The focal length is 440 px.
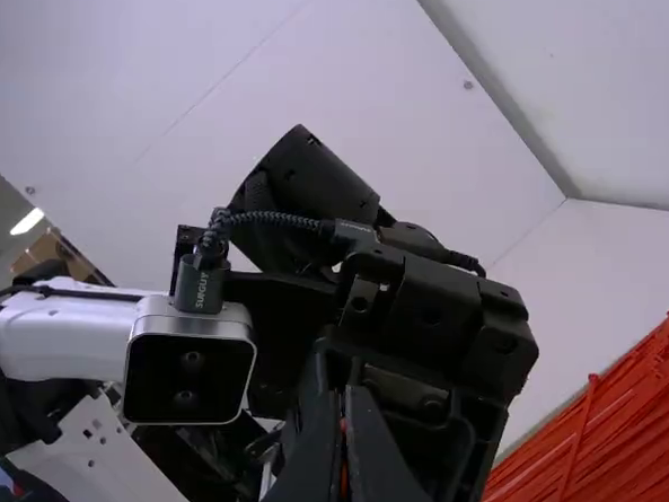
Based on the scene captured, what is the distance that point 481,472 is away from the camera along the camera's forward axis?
124 mm

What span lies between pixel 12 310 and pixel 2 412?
75 millimetres

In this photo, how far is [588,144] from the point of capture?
2.391 ft

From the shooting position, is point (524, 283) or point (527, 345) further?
point (524, 283)

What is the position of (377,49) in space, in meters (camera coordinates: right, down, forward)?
(0.078, -0.364, 0.793)

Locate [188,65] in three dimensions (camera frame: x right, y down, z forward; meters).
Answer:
(-0.256, -0.326, 0.778)

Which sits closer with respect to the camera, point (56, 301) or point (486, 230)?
point (56, 301)

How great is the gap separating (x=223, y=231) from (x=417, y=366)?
79 millimetres

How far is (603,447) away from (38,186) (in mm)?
936

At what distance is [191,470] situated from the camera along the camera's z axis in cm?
203.5

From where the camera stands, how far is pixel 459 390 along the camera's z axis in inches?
5.52

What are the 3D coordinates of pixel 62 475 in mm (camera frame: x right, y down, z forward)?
(-212, 175, 346)

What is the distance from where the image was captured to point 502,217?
2.841ft

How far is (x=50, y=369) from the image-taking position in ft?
0.966

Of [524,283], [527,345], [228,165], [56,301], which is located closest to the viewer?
[527,345]

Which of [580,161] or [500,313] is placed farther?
[580,161]

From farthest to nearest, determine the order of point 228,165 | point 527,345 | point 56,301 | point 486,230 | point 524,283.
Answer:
1. point 486,230
2. point 228,165
3. point 524,283
4. point 56,301
5. point 527,345

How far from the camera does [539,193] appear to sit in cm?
86.5

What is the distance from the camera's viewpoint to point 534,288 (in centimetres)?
72.3

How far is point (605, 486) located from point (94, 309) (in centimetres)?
44.7

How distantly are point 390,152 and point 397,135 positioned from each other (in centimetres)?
3.3

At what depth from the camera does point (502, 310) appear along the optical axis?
0.147 m

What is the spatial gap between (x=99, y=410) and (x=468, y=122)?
745 millimetres
